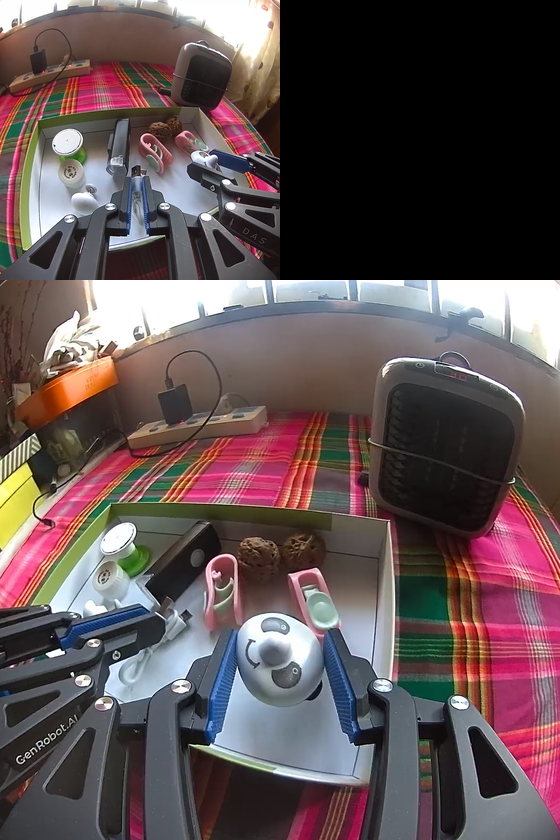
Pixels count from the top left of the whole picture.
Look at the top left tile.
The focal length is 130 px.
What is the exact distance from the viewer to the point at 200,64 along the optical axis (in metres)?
0.189

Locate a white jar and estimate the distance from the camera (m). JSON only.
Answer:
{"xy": [72, 173], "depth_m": 0.111}

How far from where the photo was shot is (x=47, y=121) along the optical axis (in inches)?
5.31

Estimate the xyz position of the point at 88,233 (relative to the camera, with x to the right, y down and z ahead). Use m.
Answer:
(-0.025, 0.046, 0.051)

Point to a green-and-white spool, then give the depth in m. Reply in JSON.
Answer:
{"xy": [68, 143], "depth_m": 0.118}

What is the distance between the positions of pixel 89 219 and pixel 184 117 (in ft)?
0.631

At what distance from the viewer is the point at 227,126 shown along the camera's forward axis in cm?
25.1

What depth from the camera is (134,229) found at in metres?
0.103

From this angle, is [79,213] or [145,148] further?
[145,148]

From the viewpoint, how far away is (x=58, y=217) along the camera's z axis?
0.313 feet

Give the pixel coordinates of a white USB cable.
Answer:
[137,179]

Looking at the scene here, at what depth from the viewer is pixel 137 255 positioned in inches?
3.50

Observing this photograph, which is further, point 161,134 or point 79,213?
point 161,134

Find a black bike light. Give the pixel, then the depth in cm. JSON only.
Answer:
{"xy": [120, 146], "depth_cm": 13.3}

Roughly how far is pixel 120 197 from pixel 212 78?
24.7 centimetres

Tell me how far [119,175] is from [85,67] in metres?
0.301

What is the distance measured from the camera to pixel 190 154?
170mm

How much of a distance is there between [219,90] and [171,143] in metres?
0.161

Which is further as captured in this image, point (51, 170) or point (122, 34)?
point (122, 34)

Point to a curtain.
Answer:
(266, 64)

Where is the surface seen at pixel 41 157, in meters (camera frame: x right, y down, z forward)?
(-0.120, 0.020, 0.128)

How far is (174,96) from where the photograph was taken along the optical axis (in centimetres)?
24.7
